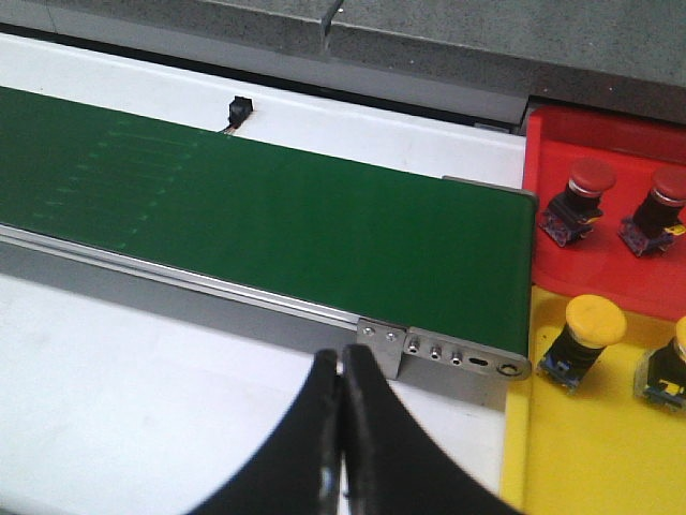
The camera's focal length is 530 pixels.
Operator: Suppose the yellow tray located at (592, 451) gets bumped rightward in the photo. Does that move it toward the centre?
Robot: No
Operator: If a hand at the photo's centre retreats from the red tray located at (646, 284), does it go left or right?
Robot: Left
